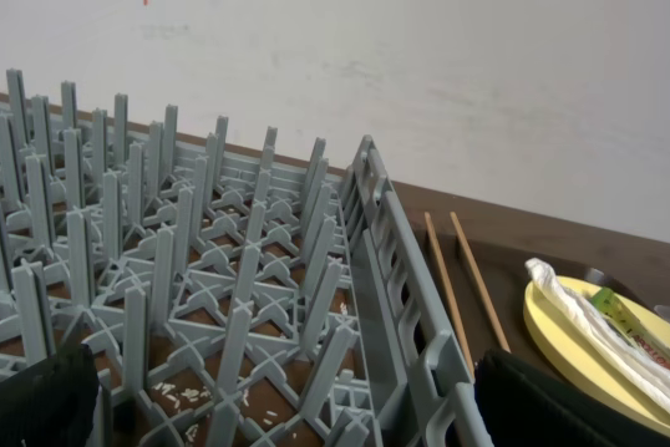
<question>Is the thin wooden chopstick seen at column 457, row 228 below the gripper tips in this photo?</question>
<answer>no</answer>
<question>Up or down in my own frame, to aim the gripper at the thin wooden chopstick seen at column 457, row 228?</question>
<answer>down</answer>
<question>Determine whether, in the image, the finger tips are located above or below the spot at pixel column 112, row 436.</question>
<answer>above</answer>
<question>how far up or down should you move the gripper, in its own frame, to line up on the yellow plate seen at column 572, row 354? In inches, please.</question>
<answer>down by 7.7 inches</answer>
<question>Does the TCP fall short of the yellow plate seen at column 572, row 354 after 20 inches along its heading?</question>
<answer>no</answer>
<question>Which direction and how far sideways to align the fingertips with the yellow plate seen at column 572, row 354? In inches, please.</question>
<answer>right by 10.3 inches</answer>
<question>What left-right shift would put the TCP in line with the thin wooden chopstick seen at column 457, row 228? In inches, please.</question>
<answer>right by 8.0 inches</answer>
